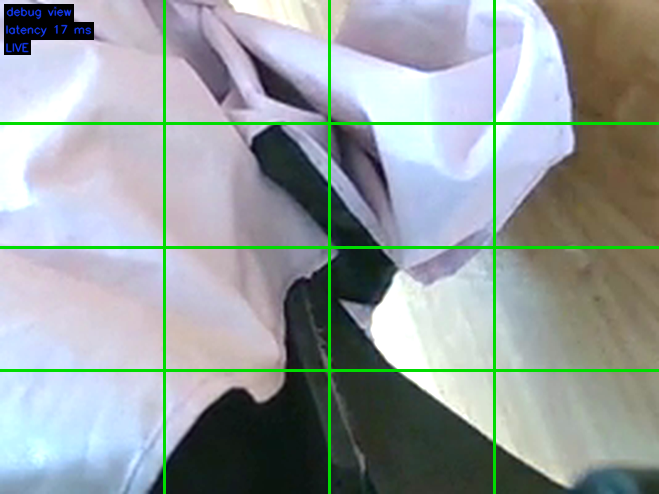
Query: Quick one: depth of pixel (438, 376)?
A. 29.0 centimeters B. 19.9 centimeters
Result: B
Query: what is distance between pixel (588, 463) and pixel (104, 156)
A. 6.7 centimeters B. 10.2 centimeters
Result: B
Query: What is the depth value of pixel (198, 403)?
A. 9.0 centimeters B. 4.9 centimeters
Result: A
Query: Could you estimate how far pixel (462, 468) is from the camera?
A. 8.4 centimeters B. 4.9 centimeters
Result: A
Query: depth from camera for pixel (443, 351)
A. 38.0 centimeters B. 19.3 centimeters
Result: B
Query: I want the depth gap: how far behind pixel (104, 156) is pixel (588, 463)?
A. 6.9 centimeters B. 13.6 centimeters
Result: A
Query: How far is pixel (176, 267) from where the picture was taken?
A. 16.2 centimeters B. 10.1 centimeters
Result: B
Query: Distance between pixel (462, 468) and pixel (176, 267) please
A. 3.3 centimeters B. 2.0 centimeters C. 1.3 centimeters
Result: A
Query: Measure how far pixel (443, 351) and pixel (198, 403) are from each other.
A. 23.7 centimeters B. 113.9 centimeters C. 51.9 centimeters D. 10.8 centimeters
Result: D
